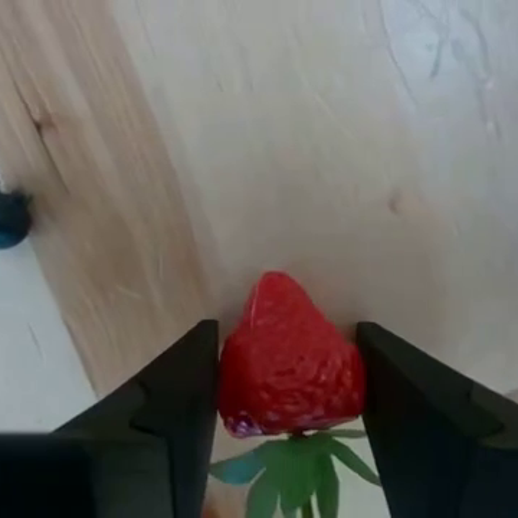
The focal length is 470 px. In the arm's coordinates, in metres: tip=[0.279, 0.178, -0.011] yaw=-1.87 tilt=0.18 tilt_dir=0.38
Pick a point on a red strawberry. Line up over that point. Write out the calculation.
Red strawberry: pixel (289, 370)
Spot straight below the gripper: (288, 340)
Offset right in the image ≈ 0.001 m
Offset up in the image ≈ 0.003 m
Image right, in the arm's axes = (cos(yaw), sin(yaw)) = (cos(-1.87), sin(-1.87)) = (-0.295, -0.956)
Image up, in the arm's axes = (-sin(yaw), cos(yaw)) = (0.956, -0.295)
Move = offset right × image right + offset up × image up = 0.001 × (-0.295, -0.956) + 0.003 × (0.956, -0.295) = (0.003, -0.002) m
Goal = tip + move = (0.279, 0.178) + (0.003, -0.002) = (0.282, 0.176) m
Distance to move = √(0.003² + (-0.002)²) = 0.004 m
Lined up before moving (within 0.02 m)? 0.004 < 0.02, so yes
